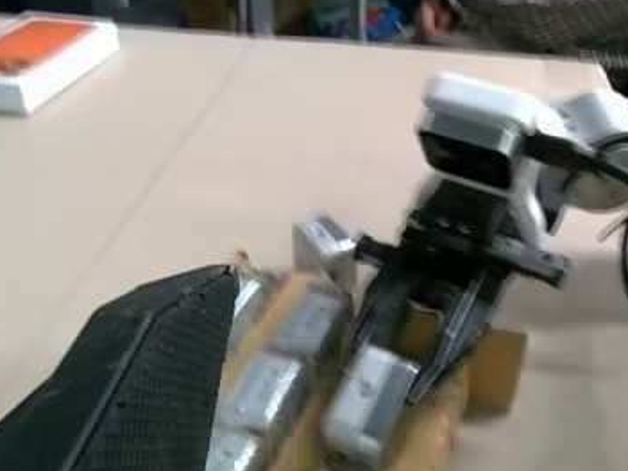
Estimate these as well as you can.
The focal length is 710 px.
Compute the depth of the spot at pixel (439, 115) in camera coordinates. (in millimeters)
The camera is 285 mm from the spot at pixel (439, 115).
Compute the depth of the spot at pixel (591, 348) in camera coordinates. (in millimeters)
The camera is 371 mm from the spot at pixel (591, 348).
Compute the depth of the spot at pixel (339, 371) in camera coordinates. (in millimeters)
The camera is 327 mm from the spot at pixel (339, 371).
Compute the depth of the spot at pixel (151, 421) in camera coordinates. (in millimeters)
The camera is 75 mm from the spot at pixel (151, 421).
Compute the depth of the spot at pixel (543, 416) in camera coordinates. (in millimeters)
The camera is 335 mm from the spot at pixel (543, 416).
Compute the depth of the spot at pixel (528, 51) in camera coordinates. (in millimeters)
The camera is 943 mm from the spot at pixel (528, 51).
